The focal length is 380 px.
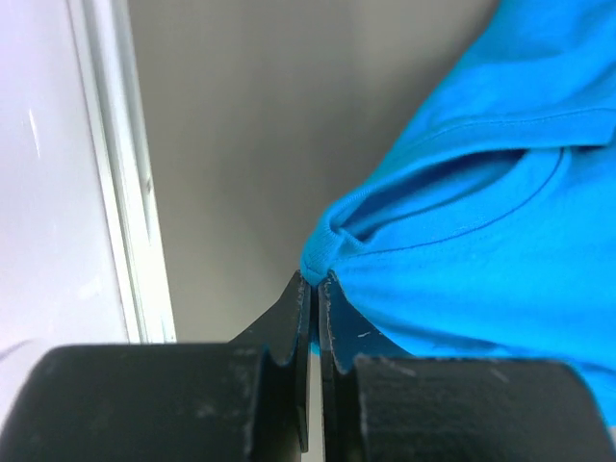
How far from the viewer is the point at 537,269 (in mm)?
182

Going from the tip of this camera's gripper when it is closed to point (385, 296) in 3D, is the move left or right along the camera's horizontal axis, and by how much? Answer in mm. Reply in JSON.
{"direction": "right", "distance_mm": 33}

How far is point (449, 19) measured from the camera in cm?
20.7

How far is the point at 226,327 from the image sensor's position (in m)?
0.270

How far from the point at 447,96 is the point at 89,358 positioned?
0.542 feet

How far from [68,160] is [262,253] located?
15.4cm

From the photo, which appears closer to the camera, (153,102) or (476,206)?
(476,206)

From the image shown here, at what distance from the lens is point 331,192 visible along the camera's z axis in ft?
0.778

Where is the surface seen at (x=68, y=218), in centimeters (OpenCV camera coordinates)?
(-17.5, -0.9, 26.6)

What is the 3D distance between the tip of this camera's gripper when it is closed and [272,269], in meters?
0.109

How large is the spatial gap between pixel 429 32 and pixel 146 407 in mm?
234

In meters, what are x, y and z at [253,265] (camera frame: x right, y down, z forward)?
(-0.040, 0.023, 0.255)

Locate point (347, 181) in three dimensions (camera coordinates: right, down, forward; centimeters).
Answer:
(2.2, -3.1, 23.4)

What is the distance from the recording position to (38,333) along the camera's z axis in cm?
24.4

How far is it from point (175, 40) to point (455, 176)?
0.185m

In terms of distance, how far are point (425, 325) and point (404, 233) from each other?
1.89 inches

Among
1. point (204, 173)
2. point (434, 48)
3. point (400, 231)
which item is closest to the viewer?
point (400, 231)

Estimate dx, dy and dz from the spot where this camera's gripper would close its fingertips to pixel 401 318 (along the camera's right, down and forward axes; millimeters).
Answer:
(41, 22, 30)

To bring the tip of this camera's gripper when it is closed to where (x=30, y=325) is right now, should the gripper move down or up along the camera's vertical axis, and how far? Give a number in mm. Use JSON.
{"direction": "down", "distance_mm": 41}

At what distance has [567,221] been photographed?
0.176 meters

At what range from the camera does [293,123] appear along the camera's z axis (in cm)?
23.0

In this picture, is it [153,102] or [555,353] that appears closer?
[555,353]

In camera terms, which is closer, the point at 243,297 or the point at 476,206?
the point at 476,206

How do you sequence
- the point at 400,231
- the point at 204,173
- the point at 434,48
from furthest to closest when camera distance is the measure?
the point at 204,173 → the point at 434,48 → the point at 400,231

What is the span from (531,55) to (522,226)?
75 millimetres

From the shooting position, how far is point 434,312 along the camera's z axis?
0.593 feet

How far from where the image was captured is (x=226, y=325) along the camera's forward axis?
0.269 meters
